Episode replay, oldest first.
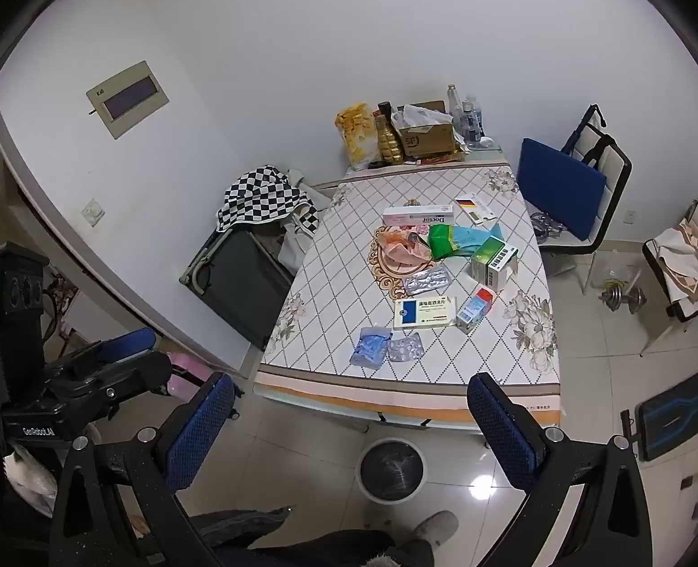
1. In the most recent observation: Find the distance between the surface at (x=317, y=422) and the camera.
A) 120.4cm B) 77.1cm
A) 120.4cm
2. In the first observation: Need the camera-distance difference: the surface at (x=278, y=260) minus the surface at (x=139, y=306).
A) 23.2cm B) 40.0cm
B) 40.0cm
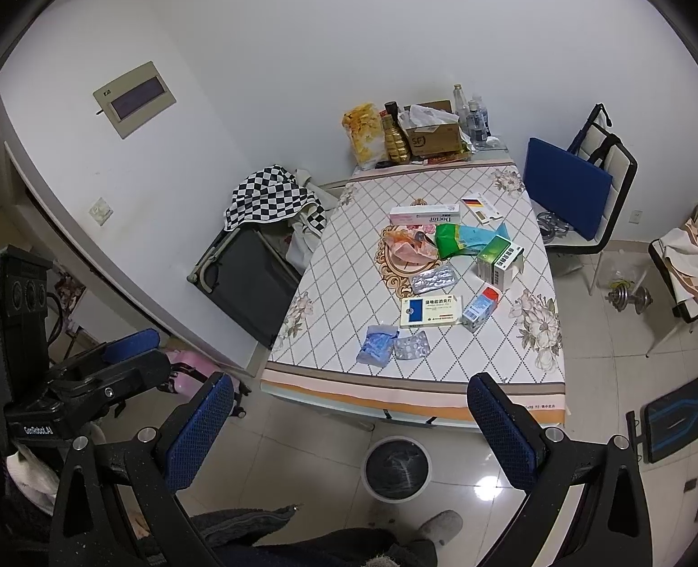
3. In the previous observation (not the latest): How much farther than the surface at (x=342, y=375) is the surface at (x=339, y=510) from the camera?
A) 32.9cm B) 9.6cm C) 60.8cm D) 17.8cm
A) 32.9cm
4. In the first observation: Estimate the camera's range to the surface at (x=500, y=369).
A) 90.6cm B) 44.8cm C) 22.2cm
B) 44.8cm
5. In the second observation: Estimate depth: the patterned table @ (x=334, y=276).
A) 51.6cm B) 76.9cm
B) 76.9cm
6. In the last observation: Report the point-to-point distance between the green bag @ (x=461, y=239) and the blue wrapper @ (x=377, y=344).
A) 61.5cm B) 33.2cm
B) 33.2cm
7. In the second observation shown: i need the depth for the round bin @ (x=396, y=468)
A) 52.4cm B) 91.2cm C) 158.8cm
B) 91.2cm
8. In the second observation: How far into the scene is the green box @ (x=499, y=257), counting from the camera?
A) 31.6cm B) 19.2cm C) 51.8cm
C) 51.8cm
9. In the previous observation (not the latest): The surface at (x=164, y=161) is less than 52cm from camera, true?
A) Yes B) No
B) No
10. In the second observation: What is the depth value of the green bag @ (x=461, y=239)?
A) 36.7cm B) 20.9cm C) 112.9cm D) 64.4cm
D) 64.4cm
